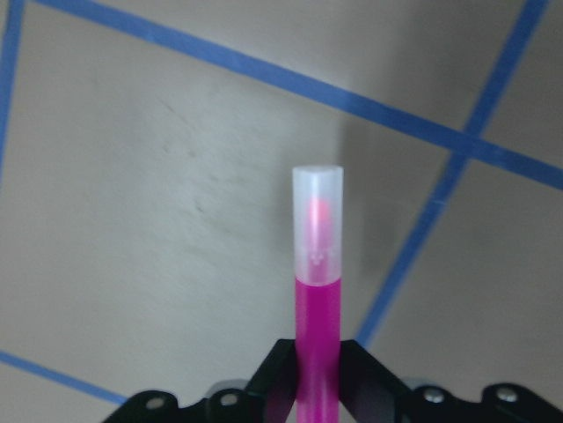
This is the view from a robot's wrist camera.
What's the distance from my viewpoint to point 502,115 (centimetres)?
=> approx. 20.6 cm
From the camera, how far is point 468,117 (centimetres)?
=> approx. 20.7 cm
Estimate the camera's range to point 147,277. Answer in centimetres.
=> approx. 25.5 cm
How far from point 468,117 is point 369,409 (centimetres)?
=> approx. 15.9 cm
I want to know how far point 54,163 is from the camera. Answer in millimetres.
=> approx. 236 mm
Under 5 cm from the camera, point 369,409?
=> no
